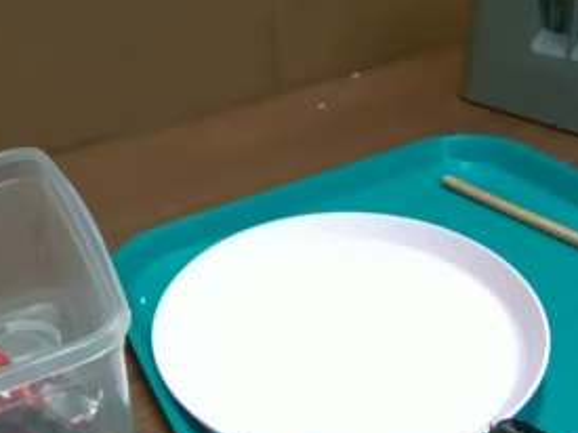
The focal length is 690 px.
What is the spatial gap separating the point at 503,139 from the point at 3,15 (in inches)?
15.49

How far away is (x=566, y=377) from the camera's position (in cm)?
33.7

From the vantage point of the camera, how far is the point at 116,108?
60.6 centimetres

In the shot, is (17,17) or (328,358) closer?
(328,358)

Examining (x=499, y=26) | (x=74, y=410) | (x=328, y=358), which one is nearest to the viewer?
(x=74, y=410)

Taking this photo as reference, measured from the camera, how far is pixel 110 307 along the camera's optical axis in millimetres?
228

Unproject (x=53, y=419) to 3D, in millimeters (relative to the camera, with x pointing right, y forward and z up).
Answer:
(-79, 220, -69)

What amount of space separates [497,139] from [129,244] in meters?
0.268

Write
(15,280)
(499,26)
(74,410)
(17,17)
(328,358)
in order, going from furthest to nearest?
1. (499,26)
2. (17,17)
3. (15,280)
4. (328,358)
5. (74,410)

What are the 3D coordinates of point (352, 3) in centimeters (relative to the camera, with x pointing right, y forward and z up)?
(5.7, 67.2, 20.4)

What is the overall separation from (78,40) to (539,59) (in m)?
0.371

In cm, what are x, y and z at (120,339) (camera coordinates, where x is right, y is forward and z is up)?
(-5.5, 21.9, -4.1)

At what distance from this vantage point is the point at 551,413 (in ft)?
1.048

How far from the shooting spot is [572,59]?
0.550 meters

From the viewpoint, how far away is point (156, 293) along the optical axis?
15.86 inches

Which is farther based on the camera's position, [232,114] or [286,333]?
[232,114]

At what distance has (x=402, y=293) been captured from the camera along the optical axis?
1.260 ft

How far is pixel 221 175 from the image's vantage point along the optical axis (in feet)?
1.764

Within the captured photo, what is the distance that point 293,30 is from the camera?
654mm

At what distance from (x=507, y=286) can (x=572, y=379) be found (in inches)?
2.04

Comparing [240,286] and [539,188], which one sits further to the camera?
[539,188]

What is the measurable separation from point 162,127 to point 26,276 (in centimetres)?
28.3

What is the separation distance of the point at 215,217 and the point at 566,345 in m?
0.212
